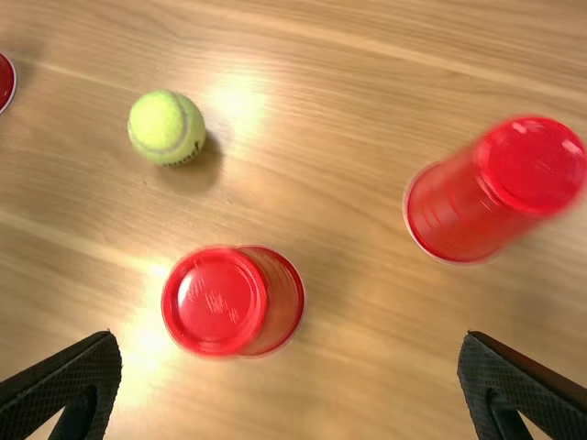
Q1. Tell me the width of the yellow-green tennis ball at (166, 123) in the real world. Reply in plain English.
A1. The yellow-green tennis ball at (166, 123) is roughly 6.2 centimetres across.

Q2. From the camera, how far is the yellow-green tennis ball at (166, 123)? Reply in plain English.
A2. Along the camera's viewing axis, the yellow-green tennis ball at (166, 123) is 28.9 centimetres out.

